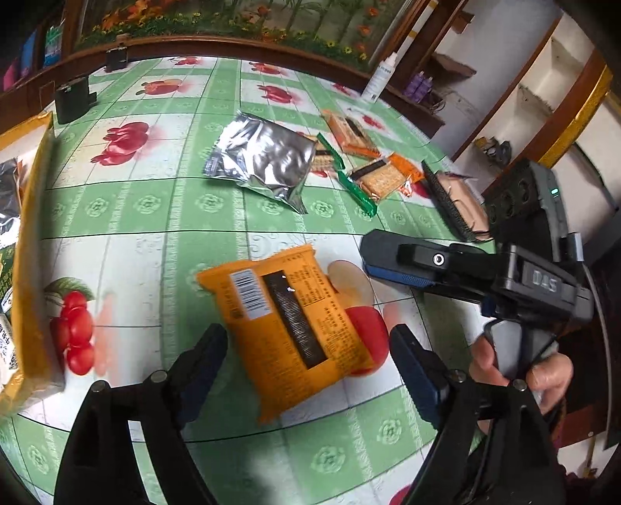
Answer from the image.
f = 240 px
Next: the green fruit-print tablecloth seen at (x=155, y=202) or the point at (x=299, y=397), which is closer to the camera?
The point at (x=299, y=397).
Camera distance of the point at (x=104, y=266), in centimetres?
11.8 cm.
If I drew a straight line from the point at (x=104, y=266) to the green fruit-print tablecloth seen at (x=155, y=202), how long would it be, in centimetres?
6.7 cm.
in the picture how much farther away the point at (x=451, y=228) is than the point at (x=257, y=149)
(in centimetres)
13.5 cm.
whether the point at (x=234, y=208) is farther from the viewer than the point at (x=384, y=80)
Nope.
Distance, the point at (x=257, y=149) to the point at (x=451, y=228), in centimetres?
29.3 cm.
i need the depth for the point at (x=238, y=97)
(in centimetres)
30.1 cm.
